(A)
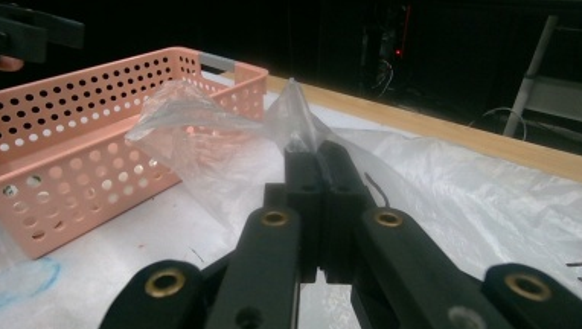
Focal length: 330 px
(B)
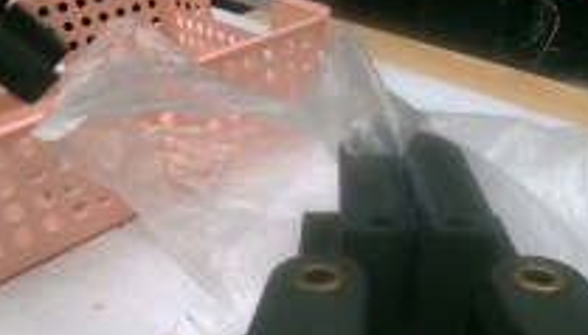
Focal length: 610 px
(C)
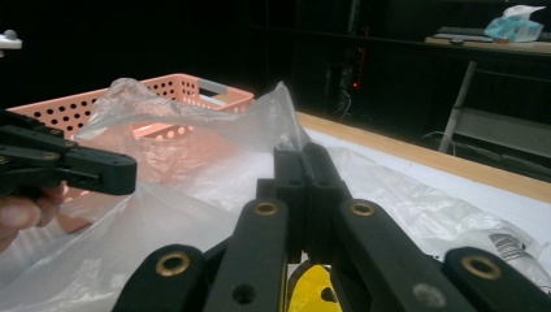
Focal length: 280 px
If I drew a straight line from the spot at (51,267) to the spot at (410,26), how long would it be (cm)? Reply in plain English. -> Straight-line distance, the spot at (51,267) to the spot at (410,26): 199.5 cm.
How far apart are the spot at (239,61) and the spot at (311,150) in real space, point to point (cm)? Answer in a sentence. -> The real-world distance between the spot at (239,61) and the spot at (311,150) is approximately 153.4 cm.
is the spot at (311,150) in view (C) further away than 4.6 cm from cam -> Yes
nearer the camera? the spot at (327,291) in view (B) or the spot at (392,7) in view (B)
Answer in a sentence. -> Measured from the camera, the closer of the spot at (327,291) in view (B) and the spot at (392,7) in view (B) is the spot at (327,291) in view (B).
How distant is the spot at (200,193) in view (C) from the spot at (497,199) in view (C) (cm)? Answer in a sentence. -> The Euclidean distance from the spot at (497,199) in view (C) to the spot at (200,193) in view (C) measures 35.3 cm.
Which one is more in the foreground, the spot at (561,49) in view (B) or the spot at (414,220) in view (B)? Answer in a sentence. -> Of the spot at (561,49) in view (B) and the spot at (414,220) in view (B), nearest the camera position is the spot at (414,220) in view (B).
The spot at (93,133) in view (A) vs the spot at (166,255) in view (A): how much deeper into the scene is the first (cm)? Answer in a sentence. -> From the viewpoint, the spot at (93,133) in view (A) is farther than the spot at (166,255) in view (A) by approximately 17.0 cm.
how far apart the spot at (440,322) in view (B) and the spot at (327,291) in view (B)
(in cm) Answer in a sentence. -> distance from the spot at (440,322) in view (B) to the spot at (327,291) in view (B) is roughly 1.9 cm
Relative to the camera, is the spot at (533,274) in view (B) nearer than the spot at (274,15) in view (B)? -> Yes
